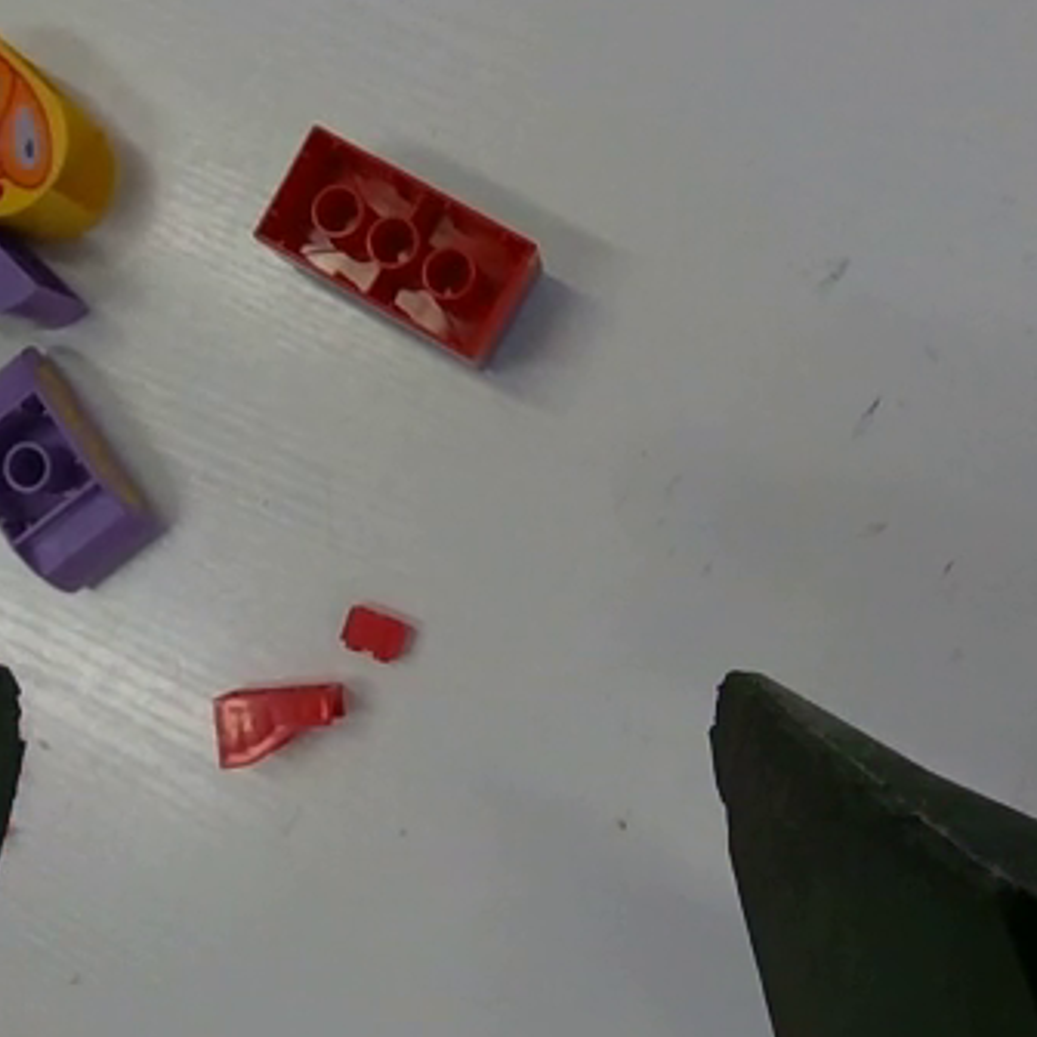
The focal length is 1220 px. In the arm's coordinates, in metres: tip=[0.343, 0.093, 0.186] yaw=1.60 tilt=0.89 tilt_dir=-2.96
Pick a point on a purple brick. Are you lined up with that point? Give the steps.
Purple brick: at (20, 436)
Spot straight below the gripper: (513, 619)
Error right in the image ≈ -0.134 m
Error up in the image ≈ 0.050 m
Image right, in the arm's axes = (cos(yaw), sin(yaw)) = (cos(1.60), sin(1.60)) = (-0.029, 1.000)
Image up, in the arm's axes = (-sin(yaw), cos(yaw)) = (-1.000, -0.029)
Move = error right × image right + error up × image up = -0.134 × (-0.029, 1.000) + 0.050 × (-1.000, -0.029) = (-0.046, -0.135) m
Goal = tip + move = (0.343, 0.093) + (-0.046, -0.135) = (0.297, -0.042) m
Distance to move = √((-0.046)² + (-0.135)²) = 0.143 m
Lined up (within 0.02 m)? 0.143 ≥ 0.02, so no
